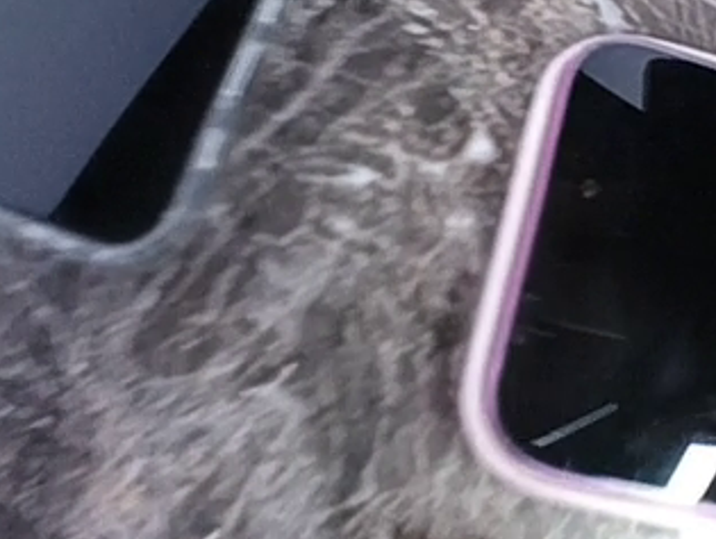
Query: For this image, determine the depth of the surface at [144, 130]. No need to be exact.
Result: 13 cm
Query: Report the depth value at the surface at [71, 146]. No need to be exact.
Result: 13 cm
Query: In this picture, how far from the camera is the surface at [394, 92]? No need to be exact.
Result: 13 cm
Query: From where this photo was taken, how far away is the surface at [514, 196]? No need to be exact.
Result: 12 cm
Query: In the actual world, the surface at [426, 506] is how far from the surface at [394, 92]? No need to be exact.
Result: 7 cm
